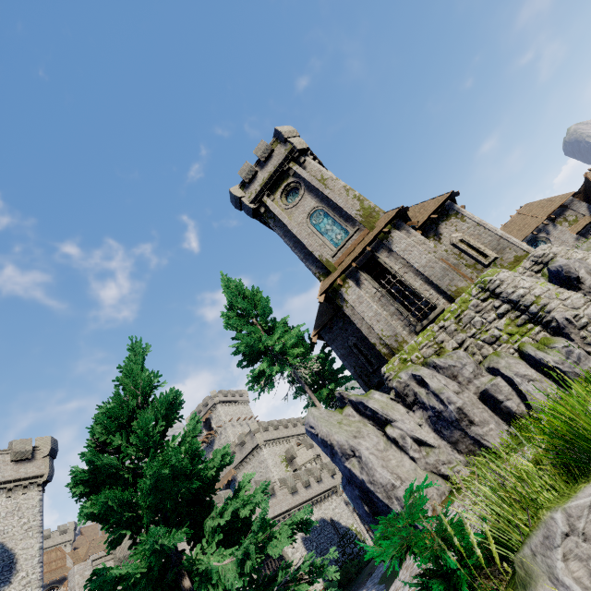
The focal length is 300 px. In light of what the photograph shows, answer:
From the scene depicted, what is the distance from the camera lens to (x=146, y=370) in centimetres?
934

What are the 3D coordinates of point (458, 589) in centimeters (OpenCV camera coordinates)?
(177, 319, 321)

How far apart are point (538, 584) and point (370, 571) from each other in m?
32.4

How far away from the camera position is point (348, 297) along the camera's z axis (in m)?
17.4

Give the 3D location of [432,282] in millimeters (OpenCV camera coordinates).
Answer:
(6903, -674, 14875)

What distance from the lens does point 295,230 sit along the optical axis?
20.9m

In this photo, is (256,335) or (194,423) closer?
(194,423)

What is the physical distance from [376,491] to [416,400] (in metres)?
3.75

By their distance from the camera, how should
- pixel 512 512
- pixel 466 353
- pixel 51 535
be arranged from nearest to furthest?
1. pixel 512 512
2. pixel 466 353
3. pixel 51 535

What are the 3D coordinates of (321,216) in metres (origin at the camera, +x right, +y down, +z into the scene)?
(1.83, -5.50, 20.59)

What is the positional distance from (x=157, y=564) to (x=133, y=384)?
4.58 metres

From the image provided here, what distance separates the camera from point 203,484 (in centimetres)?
729

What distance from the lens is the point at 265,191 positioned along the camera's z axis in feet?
79.1

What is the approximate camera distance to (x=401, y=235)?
1645 cm

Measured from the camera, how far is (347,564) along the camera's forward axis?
103 feet

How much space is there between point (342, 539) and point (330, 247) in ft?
124

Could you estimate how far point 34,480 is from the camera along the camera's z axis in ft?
84.7

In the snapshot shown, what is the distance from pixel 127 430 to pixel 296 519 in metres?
5.12

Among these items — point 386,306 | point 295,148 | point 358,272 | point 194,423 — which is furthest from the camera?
point 295,148

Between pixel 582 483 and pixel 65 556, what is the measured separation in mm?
80200

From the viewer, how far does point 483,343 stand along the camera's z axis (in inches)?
490

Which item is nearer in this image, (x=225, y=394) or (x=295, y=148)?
(x=295, y=148)

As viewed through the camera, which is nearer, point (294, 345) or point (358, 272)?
point (358, 272)
